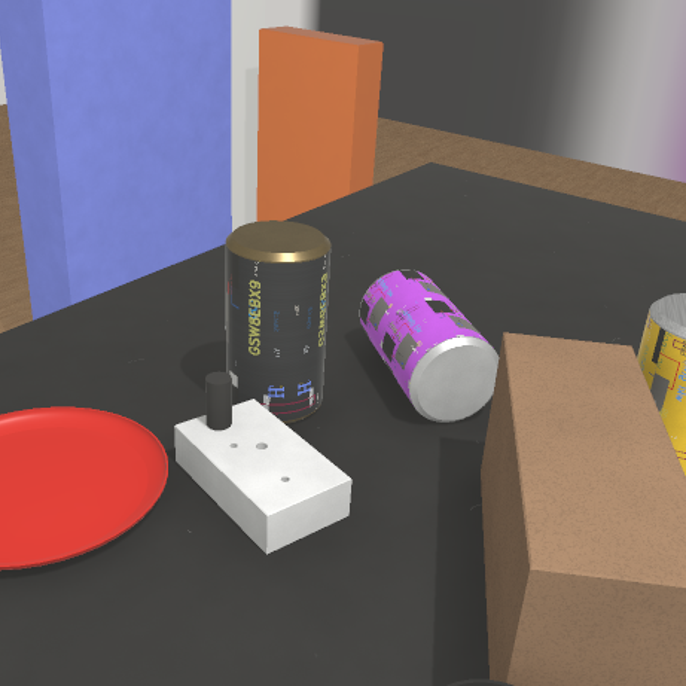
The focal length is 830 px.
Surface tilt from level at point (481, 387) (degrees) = 90
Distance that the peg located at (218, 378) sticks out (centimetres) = 3.2
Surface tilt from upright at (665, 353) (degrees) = 0
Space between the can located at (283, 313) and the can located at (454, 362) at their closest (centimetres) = 4.6
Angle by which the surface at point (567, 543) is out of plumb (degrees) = 90
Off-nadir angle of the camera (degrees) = 62
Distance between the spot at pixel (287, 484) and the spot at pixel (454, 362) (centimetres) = 14.8
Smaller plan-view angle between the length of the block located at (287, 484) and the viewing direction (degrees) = 40
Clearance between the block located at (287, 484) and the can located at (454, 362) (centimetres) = 8.8
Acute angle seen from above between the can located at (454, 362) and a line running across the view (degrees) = 74
